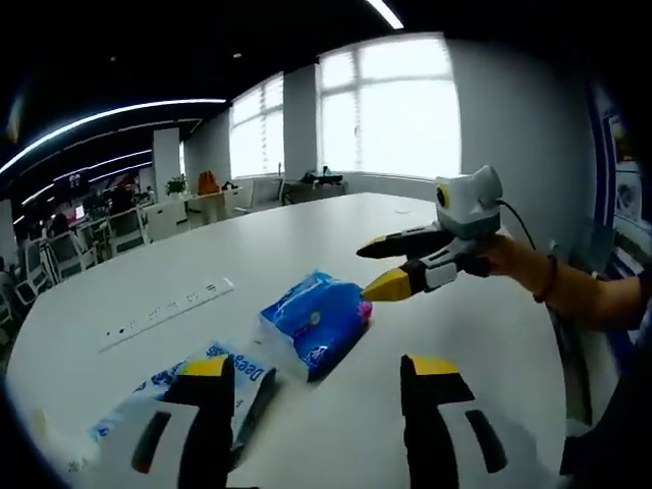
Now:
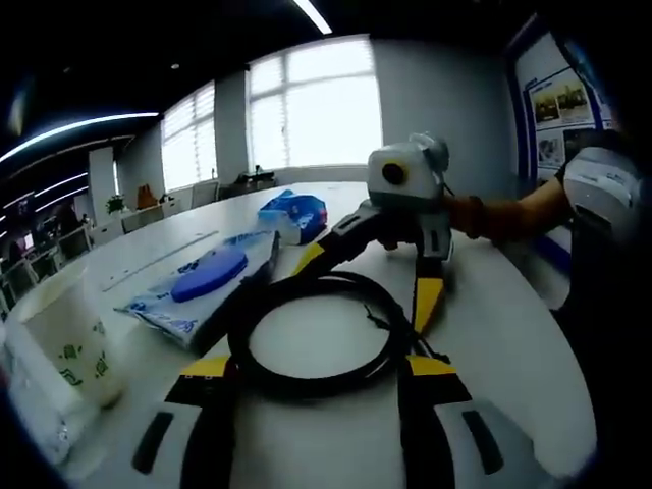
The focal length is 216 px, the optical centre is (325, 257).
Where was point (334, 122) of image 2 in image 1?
[410, 128]
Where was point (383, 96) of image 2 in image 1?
[463, 104]
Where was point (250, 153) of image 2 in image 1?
[319, 150]
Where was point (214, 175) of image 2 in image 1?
[281, 169]
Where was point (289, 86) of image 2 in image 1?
[362, 83]
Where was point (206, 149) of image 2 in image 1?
[273, 141]
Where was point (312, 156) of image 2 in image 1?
[385, 162]
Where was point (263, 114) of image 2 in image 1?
[334, 111]
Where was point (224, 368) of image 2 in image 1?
on the gripper
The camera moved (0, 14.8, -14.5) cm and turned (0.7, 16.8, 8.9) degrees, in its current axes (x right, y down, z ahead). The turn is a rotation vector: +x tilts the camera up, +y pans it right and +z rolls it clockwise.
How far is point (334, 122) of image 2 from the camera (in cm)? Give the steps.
Same point in image 1: (410, 128)
Lens distortion: too large to triangulate
Depth by eye ≈ 205.4 cm
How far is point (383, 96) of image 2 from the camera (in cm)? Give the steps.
Same point in image 1: (463, 104)
Lens distortion: too large to triangulate
Depth by eye ≈ 168.8 cm
